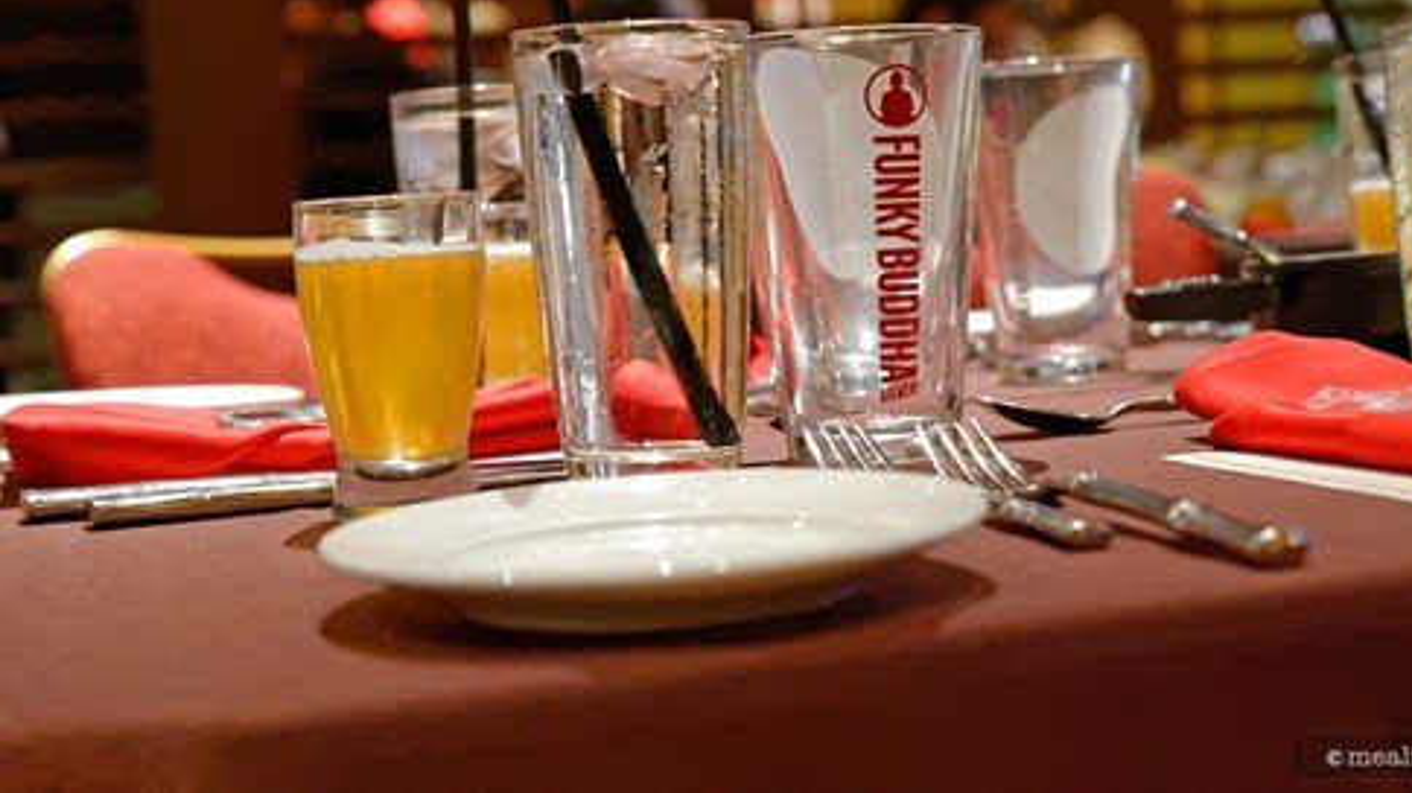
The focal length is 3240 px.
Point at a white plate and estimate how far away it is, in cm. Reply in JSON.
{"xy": [654, 543], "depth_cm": 89.2}
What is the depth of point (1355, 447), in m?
1.010
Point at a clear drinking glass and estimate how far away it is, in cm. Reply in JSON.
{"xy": [681, 225], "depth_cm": 106.8}
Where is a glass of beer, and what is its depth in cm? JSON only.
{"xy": [395, 339], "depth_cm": 106.3}
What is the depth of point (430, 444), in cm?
106.6
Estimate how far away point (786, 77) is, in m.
1.116
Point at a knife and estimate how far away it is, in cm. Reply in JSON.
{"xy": [243, 494], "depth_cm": 108.4}
